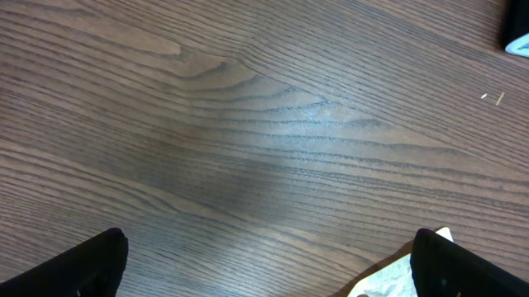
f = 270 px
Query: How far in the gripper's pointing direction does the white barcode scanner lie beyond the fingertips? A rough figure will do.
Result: 182 millimetres
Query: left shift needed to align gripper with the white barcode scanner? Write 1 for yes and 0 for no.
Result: 0
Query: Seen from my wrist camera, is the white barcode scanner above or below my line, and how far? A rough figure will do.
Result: 58 millimetres up
